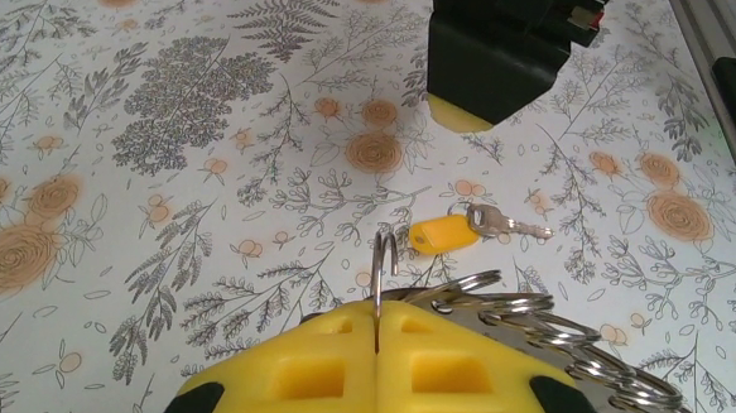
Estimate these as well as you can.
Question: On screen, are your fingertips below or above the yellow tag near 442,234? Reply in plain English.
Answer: In the camera image, the fingertips are below the yellow tag near 442,234.

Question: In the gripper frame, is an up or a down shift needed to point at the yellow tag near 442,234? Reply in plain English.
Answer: In the gripper's frame, the vertical direction toward the yellow tag near 442,234 is down.

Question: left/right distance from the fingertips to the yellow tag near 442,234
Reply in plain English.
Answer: To be in line with the yellow tag near 442,234, the fingertips should slide 4.1 centimeters right.

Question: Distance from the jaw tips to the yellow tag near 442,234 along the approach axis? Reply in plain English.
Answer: The approach-axis offset between the TCP and the yellow tag near 442,234 is 16.3 centimeters.

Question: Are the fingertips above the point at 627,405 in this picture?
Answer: Yes.

